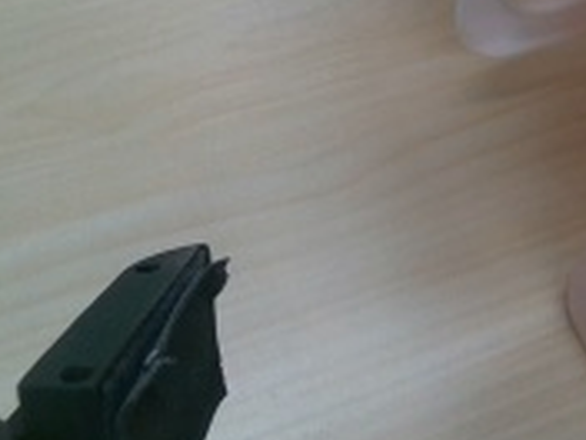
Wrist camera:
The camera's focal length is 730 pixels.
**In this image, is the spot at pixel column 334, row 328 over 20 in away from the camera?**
No.

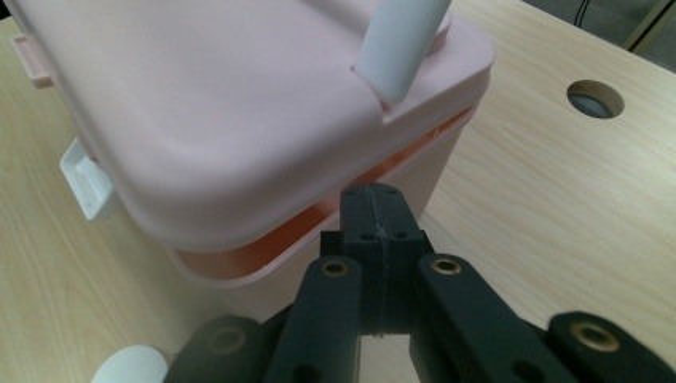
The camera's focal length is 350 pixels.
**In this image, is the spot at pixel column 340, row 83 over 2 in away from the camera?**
Yes.

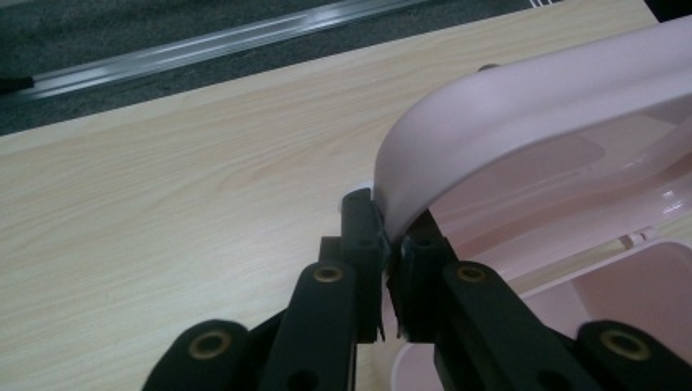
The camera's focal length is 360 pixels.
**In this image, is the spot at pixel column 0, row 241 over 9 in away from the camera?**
Yes.

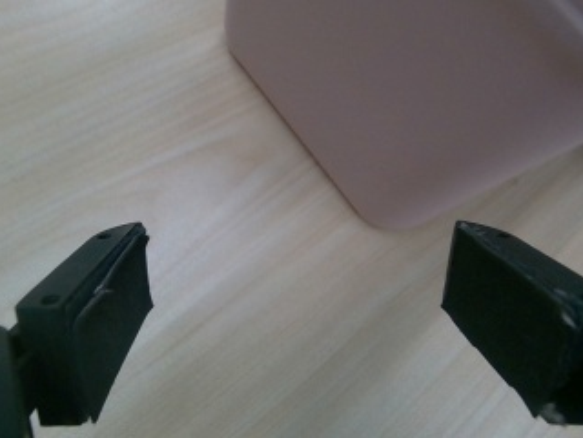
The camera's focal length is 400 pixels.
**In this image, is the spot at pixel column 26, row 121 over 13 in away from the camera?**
No.

